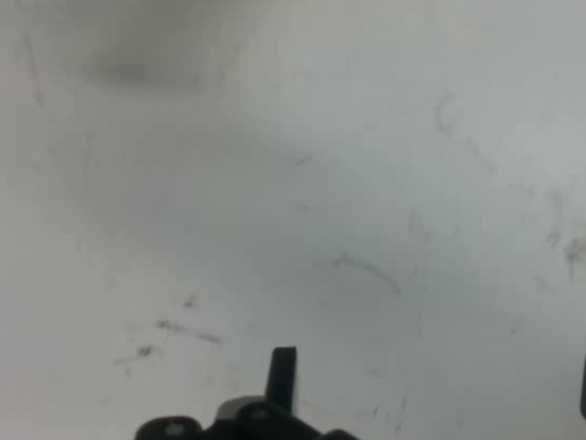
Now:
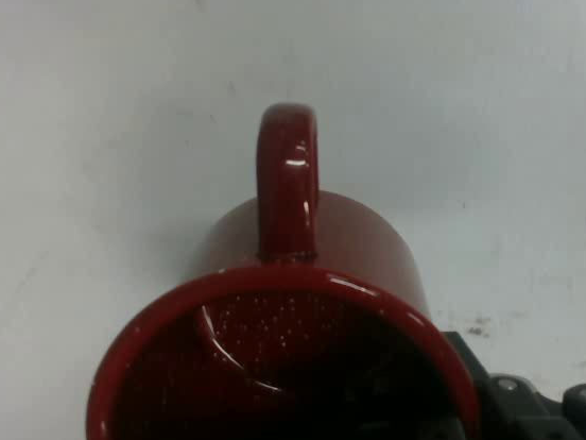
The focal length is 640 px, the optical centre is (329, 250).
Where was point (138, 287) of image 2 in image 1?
out of view
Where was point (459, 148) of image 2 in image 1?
[178, 192]
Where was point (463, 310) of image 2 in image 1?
[175, 286]
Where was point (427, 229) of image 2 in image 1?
[157, 236]
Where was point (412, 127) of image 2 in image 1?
[153, 178]
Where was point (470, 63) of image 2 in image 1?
[187, 147]
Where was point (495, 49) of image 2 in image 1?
[201, 141]
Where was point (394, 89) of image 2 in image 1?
[144, 158]
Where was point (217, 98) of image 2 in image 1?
[38, 154]
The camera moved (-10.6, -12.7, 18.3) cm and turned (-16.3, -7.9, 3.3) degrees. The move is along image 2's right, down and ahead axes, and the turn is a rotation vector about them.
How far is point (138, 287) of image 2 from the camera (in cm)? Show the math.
In image 1: out of view, so can't triangulate
Depth ≈ 29.1 cm
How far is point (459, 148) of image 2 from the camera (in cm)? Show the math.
In image 1: (178, 192)
Lens distortion: small
Corrected for the turn = (178, 192) rotated by (16.3, 7.9, -3.3) degrees = (254, 9)
Shift in x = 254 - 459 = -205 px
Pixels from centre = 254 - 329 = -75 px
Depth = (focal length × move right - pixels from centre × move ahead) / shift = (640 × (-10.6) - (-75) × 18.3) / (-205) = (-6784 - (-1372.5)) / (-205) = -5411.5 / (-205) = 26.4 cm
